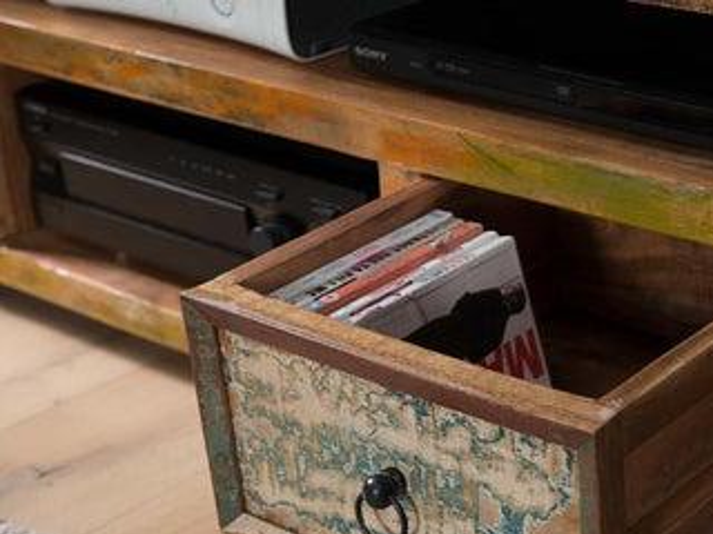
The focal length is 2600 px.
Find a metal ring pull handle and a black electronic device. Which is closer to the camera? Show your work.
Metal ring pull handle: pixel (379, 501), depth ≈ 206.7 cm
Black electronic device: pixel (179, 181), depth ≈ 259.1 cm
Compare the depths: 206.7 < 259.1
Answer: metal ring pull handle
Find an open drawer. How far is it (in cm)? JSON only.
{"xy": [520, 455], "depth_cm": 198.2}
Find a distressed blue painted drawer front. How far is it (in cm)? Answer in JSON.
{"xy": [446, 472], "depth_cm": 204.0}
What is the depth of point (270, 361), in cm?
210.7
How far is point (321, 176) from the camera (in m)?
2.47
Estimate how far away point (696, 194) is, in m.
2.12
